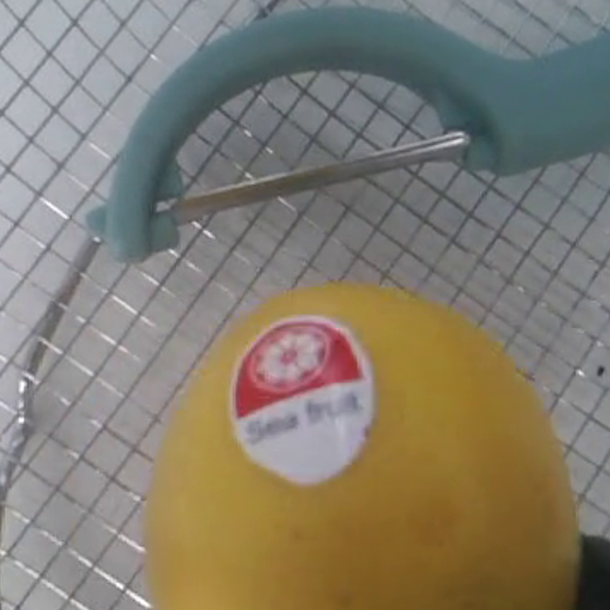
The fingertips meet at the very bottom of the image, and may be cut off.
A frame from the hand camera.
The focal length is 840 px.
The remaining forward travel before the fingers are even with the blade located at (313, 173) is 0.046 m.
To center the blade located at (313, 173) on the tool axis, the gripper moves 0.006 m right and 0.053 m up.
